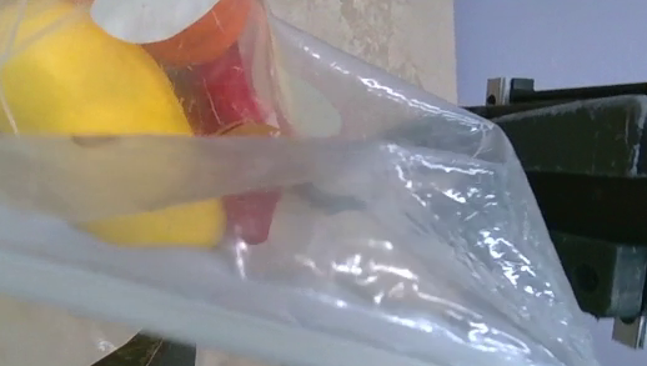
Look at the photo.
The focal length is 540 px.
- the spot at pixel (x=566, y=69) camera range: 59.2cm.
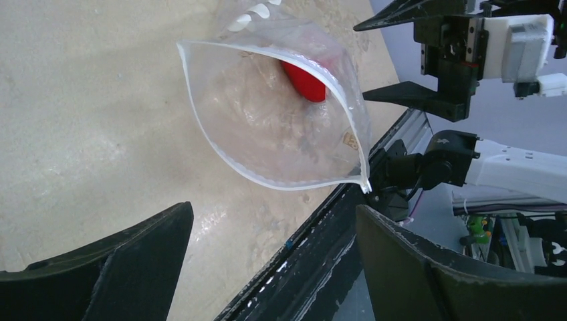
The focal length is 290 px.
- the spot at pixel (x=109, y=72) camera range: 24.8cm.
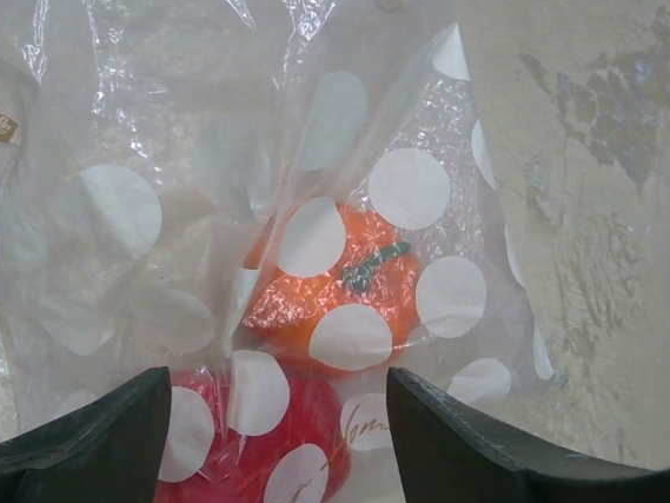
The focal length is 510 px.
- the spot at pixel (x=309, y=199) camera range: 17.2cm.
